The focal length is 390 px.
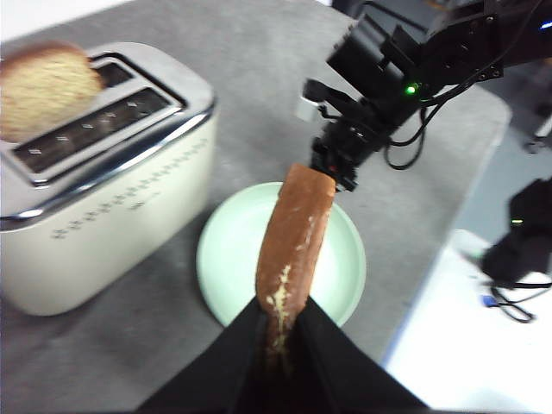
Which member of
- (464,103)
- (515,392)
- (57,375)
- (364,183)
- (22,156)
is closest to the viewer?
(22,156)

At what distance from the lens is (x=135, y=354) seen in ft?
1.349

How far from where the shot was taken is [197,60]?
759mm

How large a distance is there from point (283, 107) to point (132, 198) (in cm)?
42.7

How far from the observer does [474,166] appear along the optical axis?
0.732 metres

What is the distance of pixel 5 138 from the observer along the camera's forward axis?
1.061 feet

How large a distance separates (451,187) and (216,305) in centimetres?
46.0

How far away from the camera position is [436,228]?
2.009 ft

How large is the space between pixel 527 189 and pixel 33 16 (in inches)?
33.03

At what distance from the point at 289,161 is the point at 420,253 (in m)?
0.246

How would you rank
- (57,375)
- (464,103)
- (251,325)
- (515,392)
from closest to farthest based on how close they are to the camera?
1. (251,325)
2. (57,375)
3. (515,392)
4. (464,103)

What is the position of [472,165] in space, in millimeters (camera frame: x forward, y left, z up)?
(730, -352, 78)

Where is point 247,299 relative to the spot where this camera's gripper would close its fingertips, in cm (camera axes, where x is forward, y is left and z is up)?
(34.8, 4.3, -8.2)

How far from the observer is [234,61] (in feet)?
2.566

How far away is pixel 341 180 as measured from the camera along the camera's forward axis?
47.5 cm

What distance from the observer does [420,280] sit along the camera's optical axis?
1.786 feet

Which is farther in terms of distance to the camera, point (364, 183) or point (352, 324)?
point (364, 183)

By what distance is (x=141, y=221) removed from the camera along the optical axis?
39.8cm

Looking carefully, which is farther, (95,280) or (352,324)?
(352,324)

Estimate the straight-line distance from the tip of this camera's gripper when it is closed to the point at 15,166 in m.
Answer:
0.285

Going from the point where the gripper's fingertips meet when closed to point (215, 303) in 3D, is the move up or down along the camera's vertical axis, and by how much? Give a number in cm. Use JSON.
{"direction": "down", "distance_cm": 7.9}

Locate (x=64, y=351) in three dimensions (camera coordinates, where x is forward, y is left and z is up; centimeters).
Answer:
(39.8, 22.1, -14.6)

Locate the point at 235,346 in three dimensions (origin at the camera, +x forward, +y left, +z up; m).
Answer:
(0.087, 0.010, -0.031)

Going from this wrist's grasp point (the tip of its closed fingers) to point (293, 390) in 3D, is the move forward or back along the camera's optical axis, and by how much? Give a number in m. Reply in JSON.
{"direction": "back", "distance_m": 0.027}

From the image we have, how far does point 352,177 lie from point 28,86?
339 millimetres

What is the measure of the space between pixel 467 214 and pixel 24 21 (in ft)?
2.729

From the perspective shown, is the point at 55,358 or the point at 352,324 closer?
the point at 55,358
